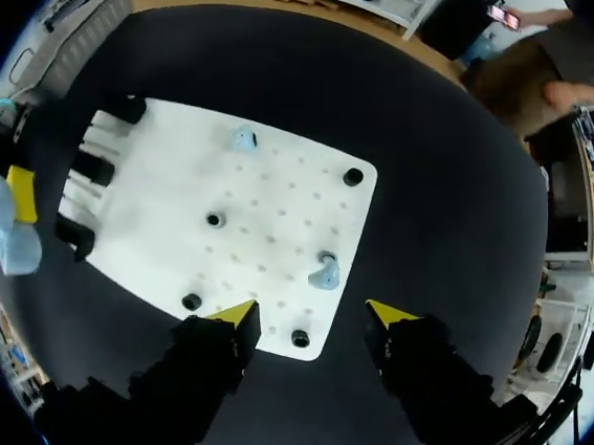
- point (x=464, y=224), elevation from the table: 0.0 cm.
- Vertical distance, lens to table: 16.0 cm.
